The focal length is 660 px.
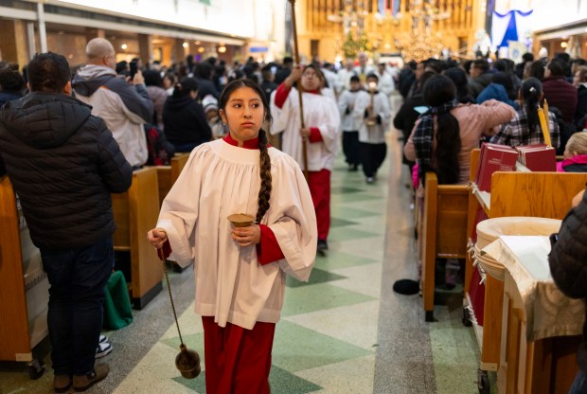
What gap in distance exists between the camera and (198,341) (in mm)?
4262

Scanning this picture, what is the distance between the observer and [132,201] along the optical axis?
15.2 feet

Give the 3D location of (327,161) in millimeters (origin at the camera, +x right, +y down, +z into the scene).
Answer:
(307, -324, 6039)

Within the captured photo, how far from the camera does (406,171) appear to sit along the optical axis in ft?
34.1

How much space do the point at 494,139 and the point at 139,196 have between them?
2599 millimetres

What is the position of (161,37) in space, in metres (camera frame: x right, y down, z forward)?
(-3.24, -3.91, 16.22)

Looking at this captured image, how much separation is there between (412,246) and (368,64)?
50.1 ft

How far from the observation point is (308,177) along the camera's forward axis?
6.00 m

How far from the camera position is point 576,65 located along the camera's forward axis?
29.4 ft

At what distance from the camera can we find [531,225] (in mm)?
2936

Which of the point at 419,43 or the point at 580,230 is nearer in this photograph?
the point at 580,230

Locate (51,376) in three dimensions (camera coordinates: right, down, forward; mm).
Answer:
(-1393, 1033, 3809)

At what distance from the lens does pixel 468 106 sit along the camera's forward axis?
4.90 meters

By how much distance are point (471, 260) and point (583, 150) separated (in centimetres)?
92

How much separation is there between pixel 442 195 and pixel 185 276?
2339mm

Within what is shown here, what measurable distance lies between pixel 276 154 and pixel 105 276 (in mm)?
1421

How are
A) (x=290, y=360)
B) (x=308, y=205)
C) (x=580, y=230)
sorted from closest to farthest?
(x=580, y=230) → (x=308, y=205) → (x=290, y=360)

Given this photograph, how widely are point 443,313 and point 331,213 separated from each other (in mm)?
3261

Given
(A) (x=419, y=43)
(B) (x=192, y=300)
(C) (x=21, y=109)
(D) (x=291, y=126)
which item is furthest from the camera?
(A) (x=419, y=43)

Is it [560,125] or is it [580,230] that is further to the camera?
[560,125]

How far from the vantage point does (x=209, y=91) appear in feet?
26.7

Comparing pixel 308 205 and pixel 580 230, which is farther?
pixel 308 205

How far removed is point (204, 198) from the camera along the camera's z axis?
2.70 m
